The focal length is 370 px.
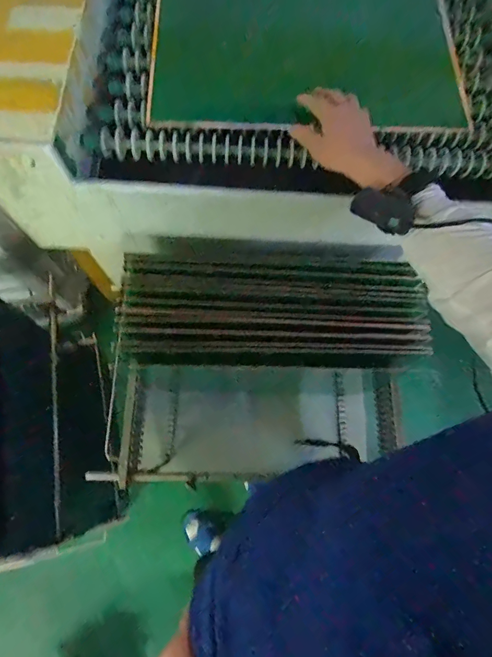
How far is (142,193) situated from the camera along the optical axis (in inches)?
22.02

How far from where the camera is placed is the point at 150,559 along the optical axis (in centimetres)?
135.6

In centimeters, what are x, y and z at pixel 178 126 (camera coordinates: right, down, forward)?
(-10.9, -32.9, 59.7)

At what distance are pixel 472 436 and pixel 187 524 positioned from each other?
1292 mm

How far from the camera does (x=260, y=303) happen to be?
608 millimetres

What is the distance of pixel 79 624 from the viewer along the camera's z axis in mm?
1245

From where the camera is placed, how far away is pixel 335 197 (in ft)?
1.907

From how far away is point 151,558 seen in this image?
1359mm

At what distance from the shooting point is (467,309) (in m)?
0.384

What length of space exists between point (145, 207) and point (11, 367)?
2.061 feet

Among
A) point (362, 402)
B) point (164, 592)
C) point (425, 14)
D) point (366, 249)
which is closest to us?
point (366, 249)

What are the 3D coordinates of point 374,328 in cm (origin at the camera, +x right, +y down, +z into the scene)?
(21.0, 0.0, 60.1)

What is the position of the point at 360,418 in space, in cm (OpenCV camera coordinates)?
(29.1, 22.8, 92.8)

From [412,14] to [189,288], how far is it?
70.6 centimetres

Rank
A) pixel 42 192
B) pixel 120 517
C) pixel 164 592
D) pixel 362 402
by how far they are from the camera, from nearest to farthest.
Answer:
pixel 42 192, pixel 362 402, pixel 120 517, pixel 164 592

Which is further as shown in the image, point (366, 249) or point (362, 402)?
point (362, 402)

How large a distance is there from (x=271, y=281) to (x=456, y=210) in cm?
28.5

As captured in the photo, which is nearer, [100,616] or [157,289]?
[157,289]

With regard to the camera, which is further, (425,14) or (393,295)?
(425,14)

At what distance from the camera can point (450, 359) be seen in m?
0.581

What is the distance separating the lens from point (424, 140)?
0.600m

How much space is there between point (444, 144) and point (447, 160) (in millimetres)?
29

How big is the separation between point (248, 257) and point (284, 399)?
460mm
